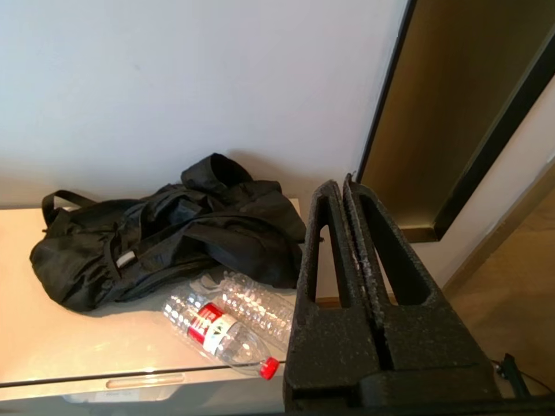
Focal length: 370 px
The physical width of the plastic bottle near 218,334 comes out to 7 centimeters.
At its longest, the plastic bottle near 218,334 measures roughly 21 centimeters.
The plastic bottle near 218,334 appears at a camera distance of 58 centimeters.
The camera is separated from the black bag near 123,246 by 64 centimeters.
